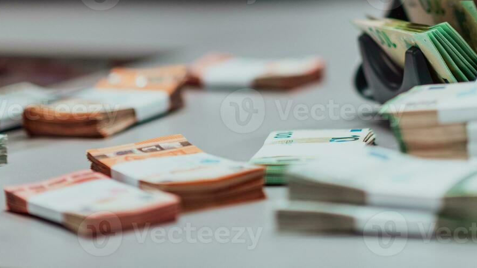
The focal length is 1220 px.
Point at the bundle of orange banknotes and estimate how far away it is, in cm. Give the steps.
Position in the image: (180, 171)
Edge pixels: (88, 153), (261, 188)
Span in the image = √((261 - 88)² + (188 - 153)²) = 177 px
Actual span ≈ 12.5 cm
Depth = focal length × actual span / span in the image = 1220 × 12.5 / 177 = 86.2 cm
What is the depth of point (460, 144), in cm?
84.4
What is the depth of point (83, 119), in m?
1.03
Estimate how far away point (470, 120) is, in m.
0.84
